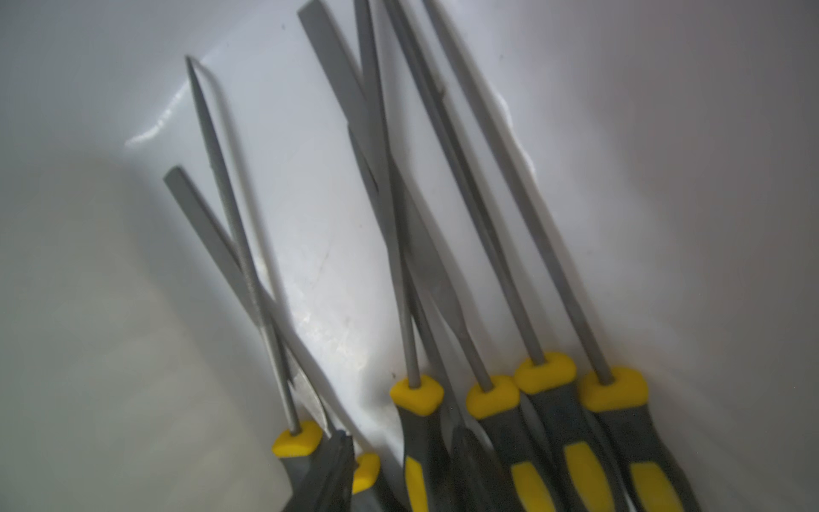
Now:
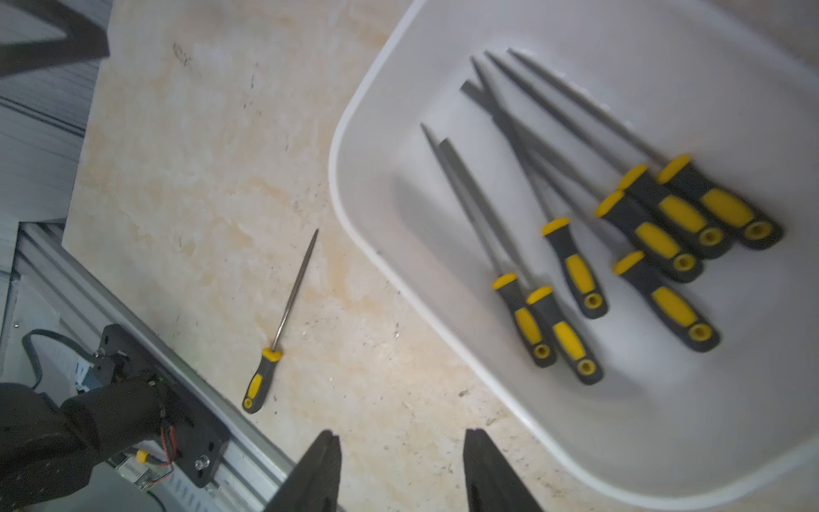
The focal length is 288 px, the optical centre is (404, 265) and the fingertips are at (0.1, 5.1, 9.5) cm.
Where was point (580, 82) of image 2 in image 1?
[528, 141]
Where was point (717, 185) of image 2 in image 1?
[663, 451]
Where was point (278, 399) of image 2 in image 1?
out of view
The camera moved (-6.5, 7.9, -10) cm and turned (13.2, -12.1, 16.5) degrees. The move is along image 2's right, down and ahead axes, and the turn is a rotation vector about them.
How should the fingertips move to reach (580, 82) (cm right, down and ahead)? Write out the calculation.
Same point in image 1: (528, 141)
Lens distortion: small, but non-square pixels can throw off triangulation
Estimated depth ≈ 17.6 cm
Right of the camera ≈ 10.8 cm
Down from the camera ≈ -10.5 cm
From the fingertips = (right, down, depth) - fingertips = (10.8, -10.5, 17.6) - (0.1, 5.1, 9.5) = (10.7, -15.6, 8.1) cm
Is that point where the fingertips would close? no
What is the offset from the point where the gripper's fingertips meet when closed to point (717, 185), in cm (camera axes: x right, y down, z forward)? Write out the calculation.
Same point in image 1: (663, 451)
Lens distortion: small
With the camera's turn undone = (663, 451) rotated by (-13.2, 12.1, -16.5) degrees = (970, 503)
Parallax in y = 503 - 185 = 318 px
Pixels from centre = 503 - 265 = 238 px
Depth = (focal length · move down - pixels from centre · move ahead) / parallax = (288 · 7.9 - 238 · (-10)) / 318 = (2275.2 - (-2380)) / 318 = 4655.2 / 318 = 14.6 cm
Right of the camera ≈ 16.0 cm
Down from the camera ≈ -3.8 cm
From the fingertips = (right, down, depth) - fingertips = (16.0, -3.8, 14.6) - (0.1, 5.1, 9.5) = (15.9, -8.9, 5.1) cm
Is that point where the fingertips would close? no
